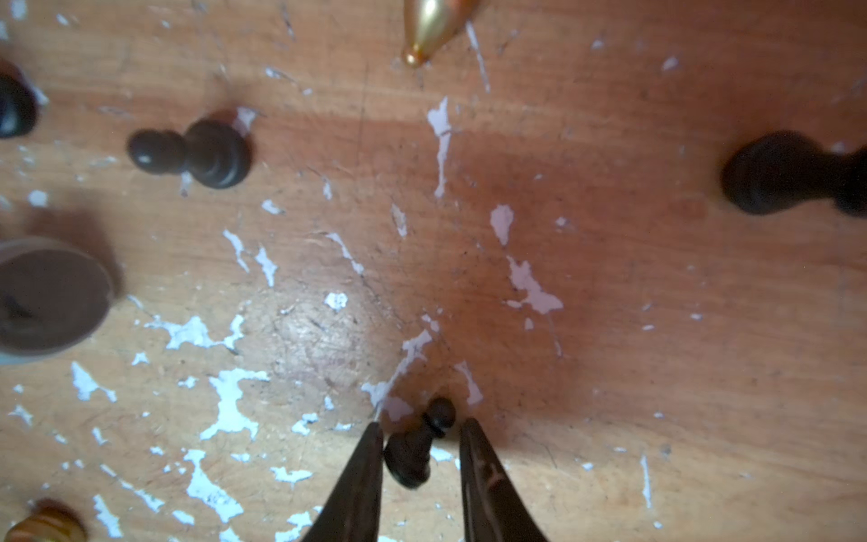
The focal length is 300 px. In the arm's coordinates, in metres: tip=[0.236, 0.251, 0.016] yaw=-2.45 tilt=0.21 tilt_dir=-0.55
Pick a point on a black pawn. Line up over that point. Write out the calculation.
Black pawn: at (412, 453)
Spot straight below the gripper: (425, 438)
Error right in the image ≈ -0.004 m
Error up in the image ≈ 0.000 m
Image right, in the arm's axes = (cos(yaw), sin(yaw)) = (cos(-2.45), sin(-2.45)) = (-0.770, -0.638)
Image up, in the arm's axes = (-sin(yaw), cos(yaw)) = (0.638, -0.770)
Move = error right * image right + error up * image up = -0.004 * (-0.770, -0.638) + 0.000 * (0.638, -0.770) = (0.003, 0.003) m
Goal = tip + move = (0.236, 0.251) + (0.003, 0.003) = (0.239, 0.254) m
Length of the move = sqrt(0.003^2 + 0.003^2) = 0.004 m
Lined up before the move (within 0.02 m)? 0.004 < 0.02, so yes
